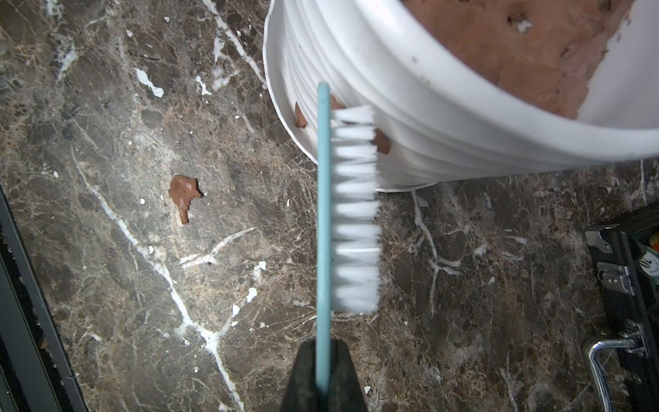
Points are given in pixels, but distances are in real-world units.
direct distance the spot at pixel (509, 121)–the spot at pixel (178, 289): 25.2cm
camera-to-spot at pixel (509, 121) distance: 6.6cm
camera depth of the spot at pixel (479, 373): 25.7cm
